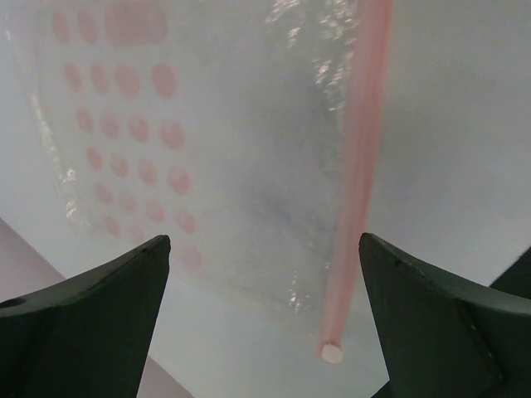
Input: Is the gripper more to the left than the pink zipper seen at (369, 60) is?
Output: Yes
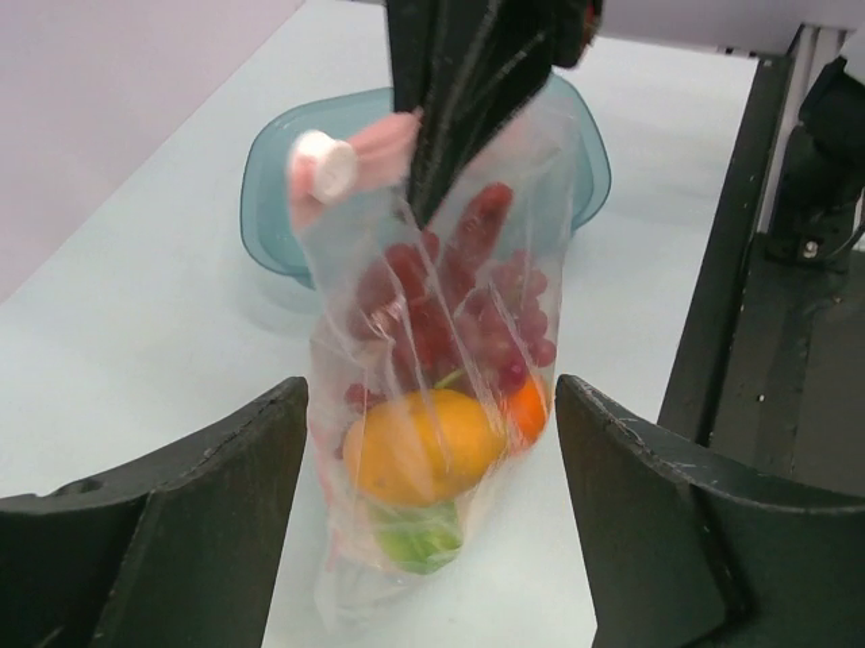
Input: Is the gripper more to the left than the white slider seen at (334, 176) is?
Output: No
